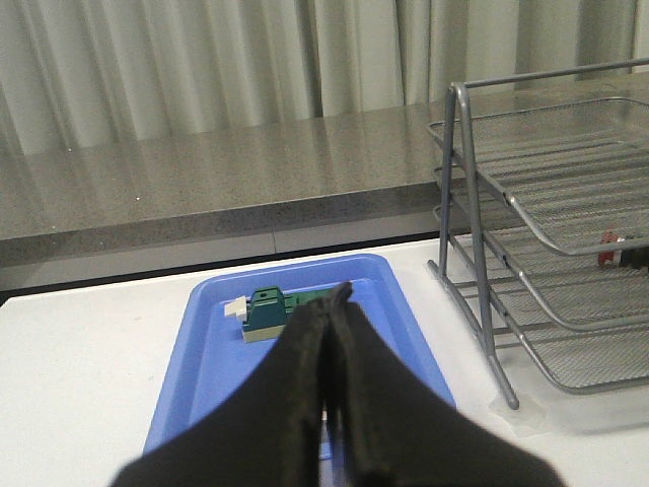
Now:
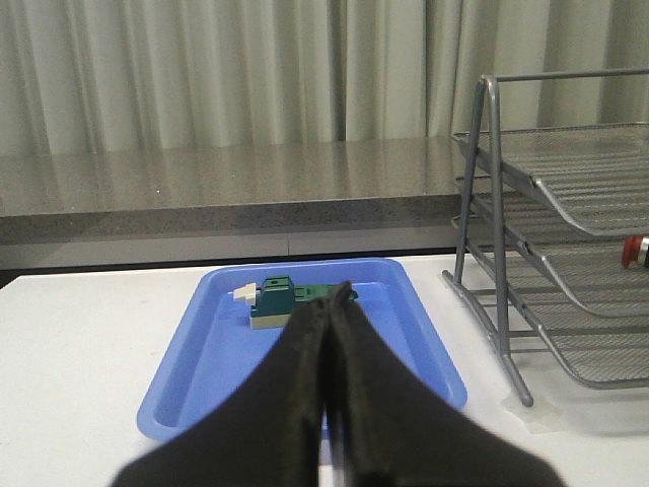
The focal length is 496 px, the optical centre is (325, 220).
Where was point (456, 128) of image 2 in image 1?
[434, 94]
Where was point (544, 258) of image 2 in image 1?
[521, 273]
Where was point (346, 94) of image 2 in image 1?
[320, 70]
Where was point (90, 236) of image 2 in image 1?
[75, 254]
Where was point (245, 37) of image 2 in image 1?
[211, 17]
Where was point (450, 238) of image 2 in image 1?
[433, 224]
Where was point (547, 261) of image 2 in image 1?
[524, 277]
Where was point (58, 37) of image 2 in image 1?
[15, 34]
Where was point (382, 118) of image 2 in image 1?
[359, 91]
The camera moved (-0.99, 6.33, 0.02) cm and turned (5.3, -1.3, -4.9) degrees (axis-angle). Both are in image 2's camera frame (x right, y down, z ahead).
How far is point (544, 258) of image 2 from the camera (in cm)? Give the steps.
In image 1: (521, 273)
Lens distortion: small
With the camera's turn undone = (521, 273) rotated by (-5.3, 1.3, 4.9) degrees = (530, 338)
Parallax in y = 338 - 258 = 80 px
Pixels from centre = 338 - 220 = 118 px
Depth = (focal length * move down - pixels from centre * move ahead) / parallax = (496 * 6.33 - 118 * 0.02) / 80 = (3139.68 - 2.36) / 80 = 3137.32 / 80 = 39.2 cm
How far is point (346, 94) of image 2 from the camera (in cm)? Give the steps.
In image 1: (320, 70)
Lens distortion: small
With the camera's turn undone = (320, 70) rotated by (-5.3, 1.3, 4.9) degrees = (342, 119)
Parallax in y = 119 - 94 = 25 px
Pixels from centre = 119 - 220 = -101 px
Depth = (focal length * move down - pixels from centre * move ahead) / parallax = (496 * 6.33 - (-101) * 0.02) / 25 = (3139.68 - (-2.02)) / 25 = 3141.7 / 25 = 125.7 cm
